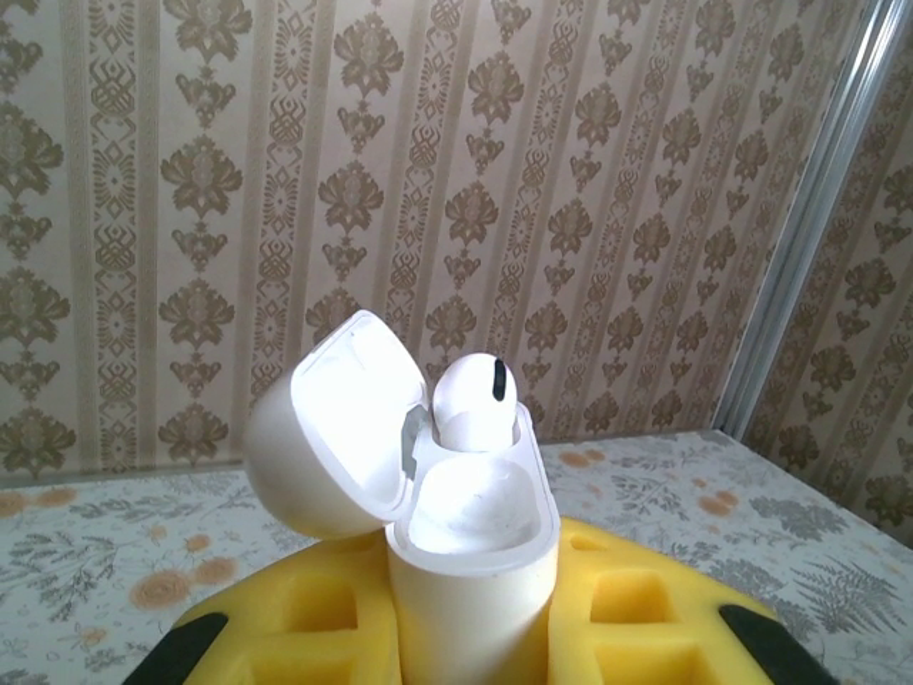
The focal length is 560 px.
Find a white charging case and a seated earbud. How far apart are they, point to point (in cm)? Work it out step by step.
White charging case: pixel (471, 571), depth ≈ 5.8 cm
Seated earbud: pixel (471, 404), depth ≈ 8.8 cm
Offset in the image plane ≈ 1.4 cm
Depth offset = 8.8 − 5.8 = 3.0 cm
Distance = √(offset in the image plane² + depth offset²) = √(1.4² + 3.0²) = 3.3 cm
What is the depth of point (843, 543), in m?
0.673
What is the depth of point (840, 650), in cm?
50.3
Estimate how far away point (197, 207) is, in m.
0.522
